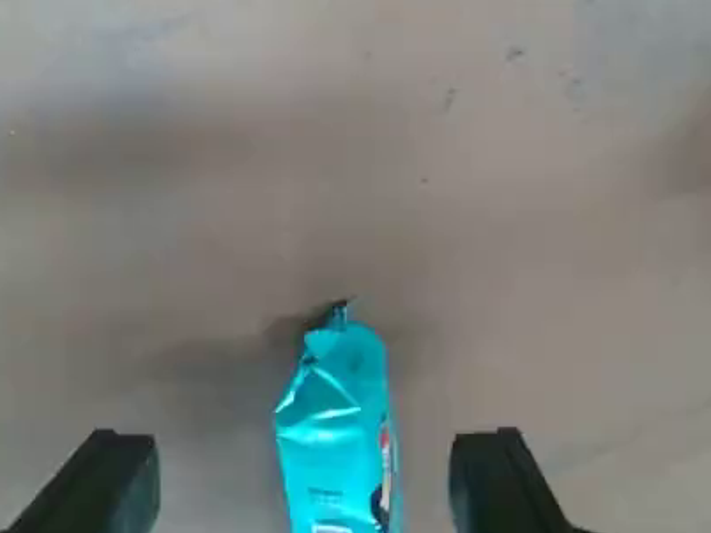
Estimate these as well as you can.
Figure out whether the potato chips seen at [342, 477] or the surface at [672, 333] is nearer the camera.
The potato chips seen at [342, 477].
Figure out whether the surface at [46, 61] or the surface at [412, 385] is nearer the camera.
The surface at [46, 61].
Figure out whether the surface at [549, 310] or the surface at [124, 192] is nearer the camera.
The surface at [124, 192].
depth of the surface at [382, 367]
25.9 cm.
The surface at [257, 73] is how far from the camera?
24.3 cm.
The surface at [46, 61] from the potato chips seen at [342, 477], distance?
17.3 cm.
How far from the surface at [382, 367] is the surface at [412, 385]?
4.2 cm.
